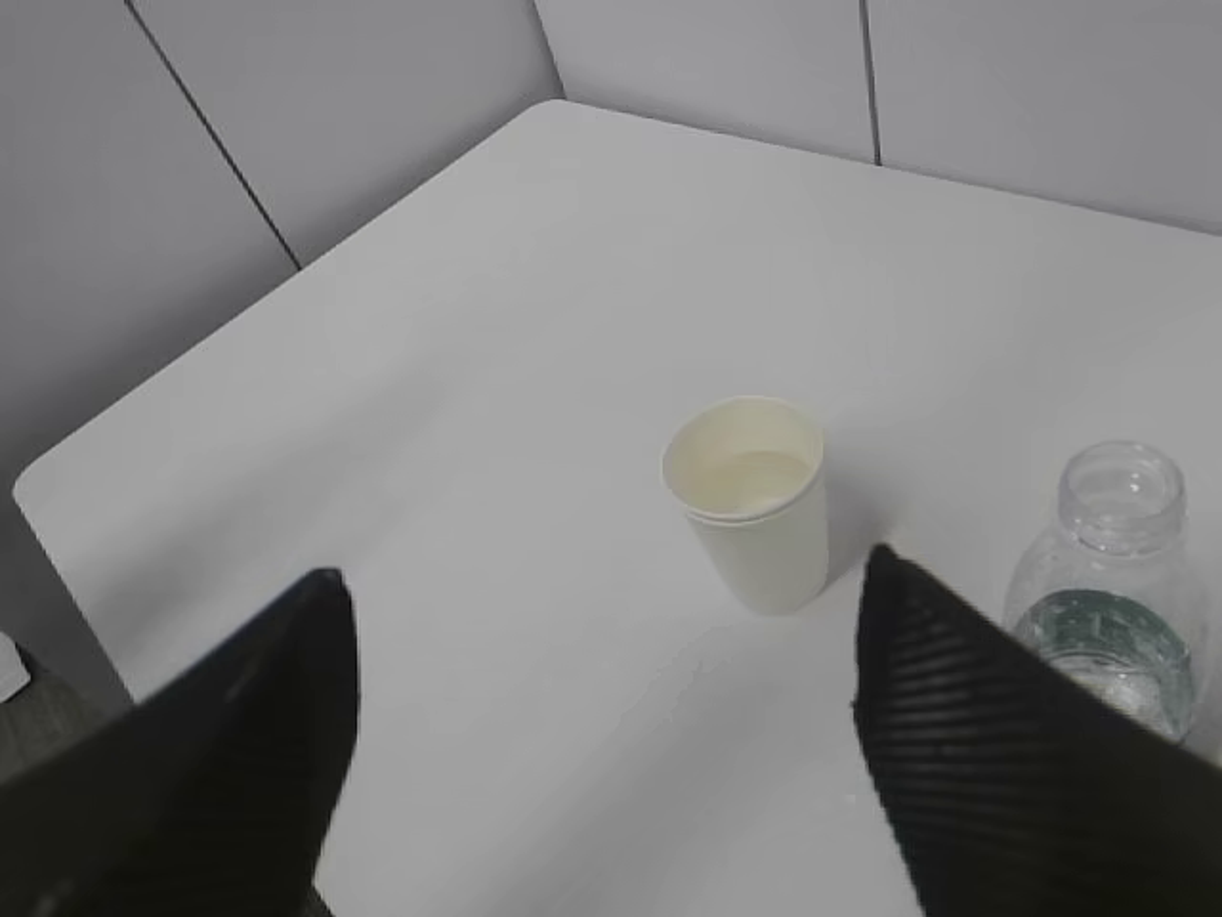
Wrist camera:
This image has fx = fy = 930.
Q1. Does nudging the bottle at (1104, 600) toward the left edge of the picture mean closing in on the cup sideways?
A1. yes

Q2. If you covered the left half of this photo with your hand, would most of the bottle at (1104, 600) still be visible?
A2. yes

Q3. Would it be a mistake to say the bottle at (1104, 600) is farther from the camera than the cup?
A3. yes

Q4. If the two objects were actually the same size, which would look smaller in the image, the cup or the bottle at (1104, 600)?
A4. the cup

